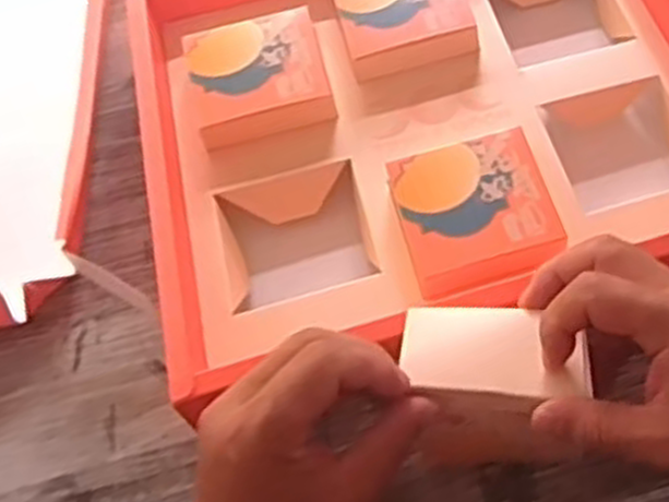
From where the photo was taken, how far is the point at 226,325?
51.0 centimetres

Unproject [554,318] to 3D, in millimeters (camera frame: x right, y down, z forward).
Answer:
(99, 30, 383)

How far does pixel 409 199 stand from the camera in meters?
0.504

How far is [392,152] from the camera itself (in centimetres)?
55.1

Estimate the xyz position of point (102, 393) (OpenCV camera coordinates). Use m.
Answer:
(-0.130, 0.080, 0.540)

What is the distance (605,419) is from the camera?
37.1 cm

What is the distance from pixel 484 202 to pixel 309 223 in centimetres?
12.0

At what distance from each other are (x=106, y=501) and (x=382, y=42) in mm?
318

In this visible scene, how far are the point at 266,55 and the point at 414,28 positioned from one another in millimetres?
99

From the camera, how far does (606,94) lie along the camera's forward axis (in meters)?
0.572

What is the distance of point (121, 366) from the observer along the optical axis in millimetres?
546

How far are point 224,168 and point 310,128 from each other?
0.196ft

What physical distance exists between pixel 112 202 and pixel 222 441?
28.8cm

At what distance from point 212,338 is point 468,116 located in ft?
0.687

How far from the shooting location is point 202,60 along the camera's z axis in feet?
1.937

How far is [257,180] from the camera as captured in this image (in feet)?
1.848

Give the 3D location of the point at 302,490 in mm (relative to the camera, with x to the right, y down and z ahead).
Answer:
(-11, 95, 365)

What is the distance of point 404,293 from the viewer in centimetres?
49.1
